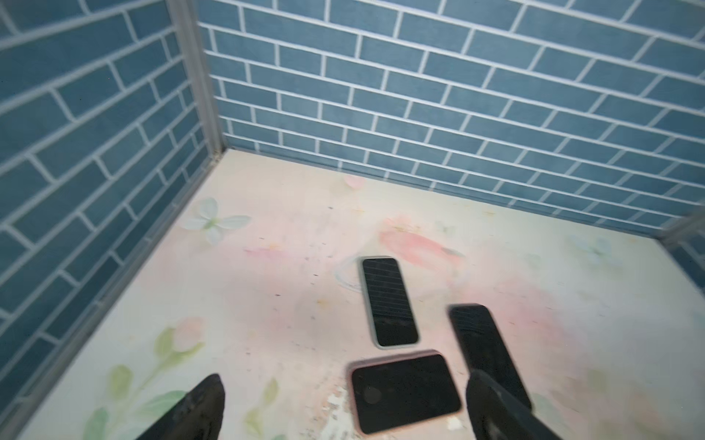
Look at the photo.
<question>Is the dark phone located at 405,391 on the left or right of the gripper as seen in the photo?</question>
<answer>It's right for the dark phone located at 405,391.</answer>
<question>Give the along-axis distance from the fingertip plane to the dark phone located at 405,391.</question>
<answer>About 5.7 inches along the axis.</answer>
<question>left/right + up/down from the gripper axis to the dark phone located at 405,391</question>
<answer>It's 3.3 inches to the right and 8.8 inches down in the gripper's frame.</answer>
